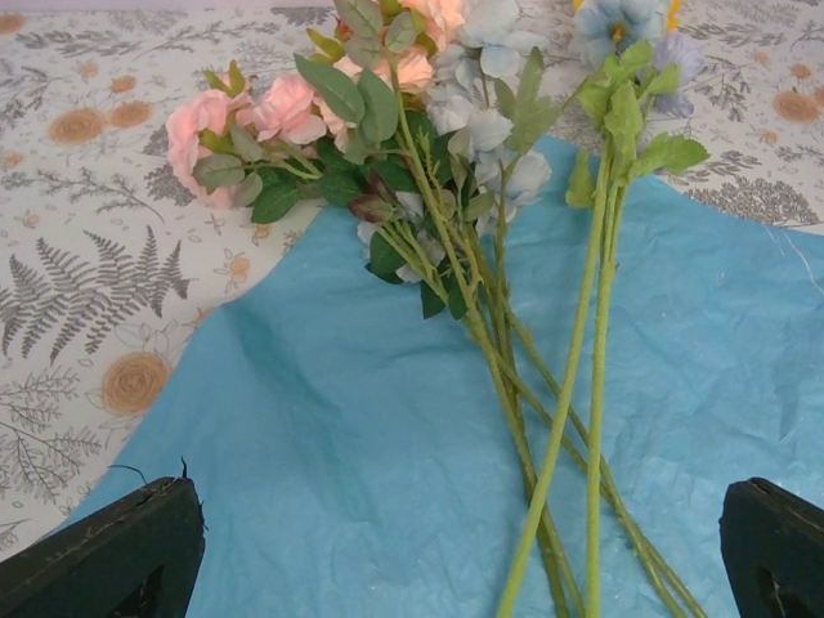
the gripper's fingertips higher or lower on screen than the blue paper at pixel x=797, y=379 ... Lower.
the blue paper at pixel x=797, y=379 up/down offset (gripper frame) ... Down: 121 mm.
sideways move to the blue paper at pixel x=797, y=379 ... Right: 217 mm.
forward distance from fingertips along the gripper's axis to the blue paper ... 235 mm.
